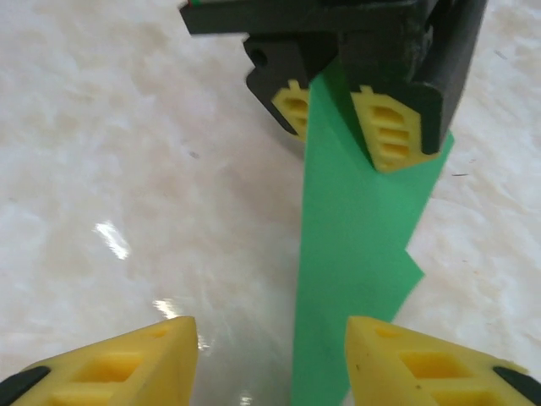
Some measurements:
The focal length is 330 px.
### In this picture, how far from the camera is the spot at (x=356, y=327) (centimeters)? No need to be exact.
8 centimeters

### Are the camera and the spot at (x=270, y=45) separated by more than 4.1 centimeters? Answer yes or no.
yes

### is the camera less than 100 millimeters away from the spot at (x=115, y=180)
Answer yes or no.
no

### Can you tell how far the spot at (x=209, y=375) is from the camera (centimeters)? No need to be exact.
13 centimeters

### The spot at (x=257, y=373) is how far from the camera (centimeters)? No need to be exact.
13 centimeters

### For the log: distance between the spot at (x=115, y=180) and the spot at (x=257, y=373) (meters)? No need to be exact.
0.11 meters

